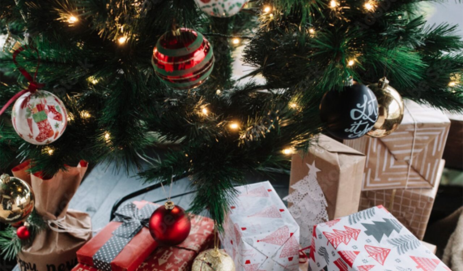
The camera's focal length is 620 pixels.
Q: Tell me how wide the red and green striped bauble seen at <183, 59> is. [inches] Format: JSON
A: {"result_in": 3.1}
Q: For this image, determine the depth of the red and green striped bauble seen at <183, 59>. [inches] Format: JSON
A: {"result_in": 30.8}
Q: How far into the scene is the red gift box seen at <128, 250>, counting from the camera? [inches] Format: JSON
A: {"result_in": 41.3}
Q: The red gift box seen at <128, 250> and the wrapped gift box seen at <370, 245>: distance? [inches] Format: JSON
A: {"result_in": 15.8}
